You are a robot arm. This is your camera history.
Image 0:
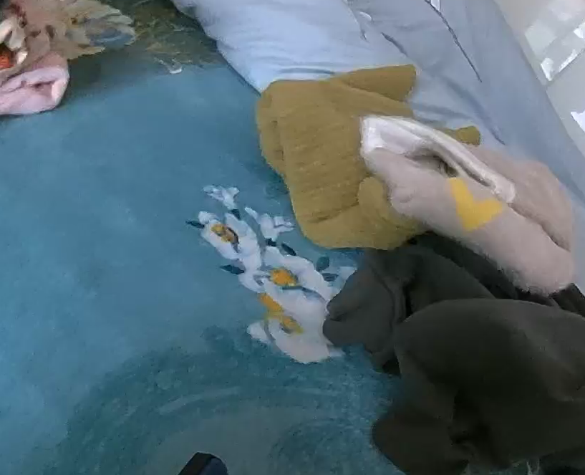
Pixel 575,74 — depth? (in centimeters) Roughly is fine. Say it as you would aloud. one hundred thirty-six centimetres
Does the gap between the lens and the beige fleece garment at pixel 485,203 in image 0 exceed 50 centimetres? nope
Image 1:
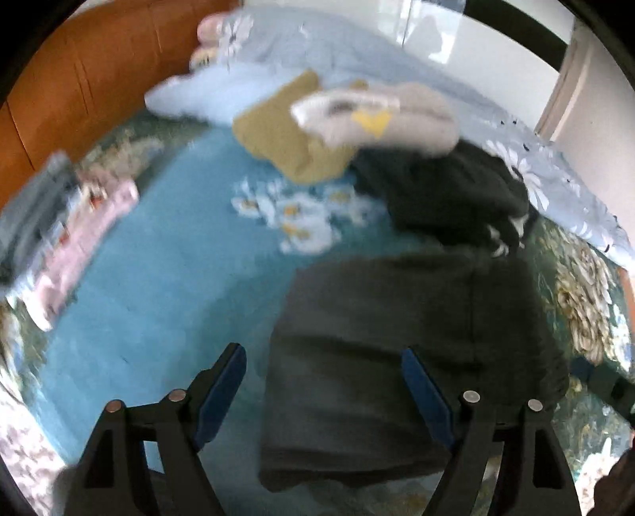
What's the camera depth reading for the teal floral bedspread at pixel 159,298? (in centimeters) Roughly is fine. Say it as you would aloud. twenty-six centimetres
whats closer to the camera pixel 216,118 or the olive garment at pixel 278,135 the olive garment at pixel 278,135
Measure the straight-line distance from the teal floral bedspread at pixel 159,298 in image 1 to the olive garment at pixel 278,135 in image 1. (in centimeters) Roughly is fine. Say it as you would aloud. twenty-nine centimetres
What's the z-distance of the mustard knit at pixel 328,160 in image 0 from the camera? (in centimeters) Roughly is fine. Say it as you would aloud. forty-one centimetres
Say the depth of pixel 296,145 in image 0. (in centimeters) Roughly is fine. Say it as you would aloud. forty-one centimetres
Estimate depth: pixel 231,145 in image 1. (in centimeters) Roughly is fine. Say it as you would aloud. forty-two centimetres
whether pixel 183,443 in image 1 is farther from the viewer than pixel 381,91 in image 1 nope
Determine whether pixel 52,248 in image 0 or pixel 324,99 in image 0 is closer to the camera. pixel 52,248 in image 0
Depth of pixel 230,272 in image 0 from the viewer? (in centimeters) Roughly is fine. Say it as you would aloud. thirty-six centimetres
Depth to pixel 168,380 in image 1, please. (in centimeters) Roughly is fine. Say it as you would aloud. twenty-one centimetres
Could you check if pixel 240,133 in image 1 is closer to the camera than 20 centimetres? nope
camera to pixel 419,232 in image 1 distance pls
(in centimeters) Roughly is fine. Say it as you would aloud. thirty-two centimetres
